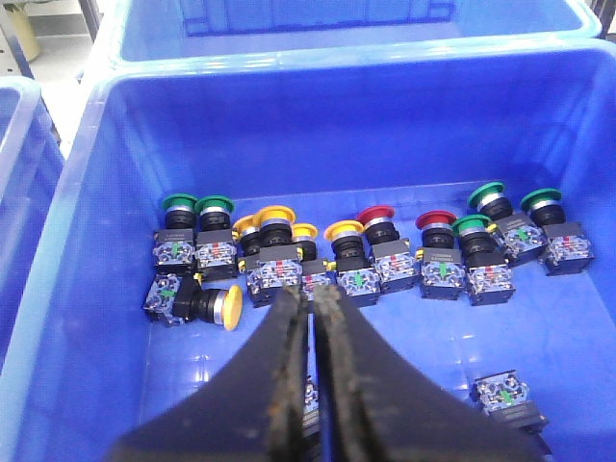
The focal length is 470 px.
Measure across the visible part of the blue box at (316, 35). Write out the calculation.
Physical span ≈ 41.8 cm
Edges: (110, 35), (597, 35)
Span in the image = 597 - 110 = 487 px
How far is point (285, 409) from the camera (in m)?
0.07
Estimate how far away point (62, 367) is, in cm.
25.9
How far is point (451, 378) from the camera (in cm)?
38.4
